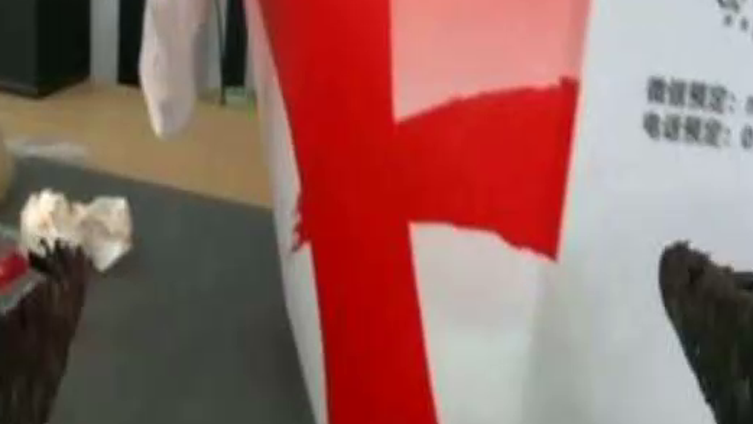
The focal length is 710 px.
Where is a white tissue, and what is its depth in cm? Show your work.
Pixel: (99, 226)
Opposite edges: (21, 225), (132, 236)
Apparent span = sqrt((132 - 21)^2 + (236 - 225)^2) = 112 px
Real span ≈ 6.7 cm
Distance from the camera = focal length * real span / apparent span = 710 * 6.7 / 112 = 42.5 cm
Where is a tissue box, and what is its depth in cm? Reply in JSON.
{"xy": [7, 28], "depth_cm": 73.0}
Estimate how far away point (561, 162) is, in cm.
16.7
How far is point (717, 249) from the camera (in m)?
0.17
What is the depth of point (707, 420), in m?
0.18
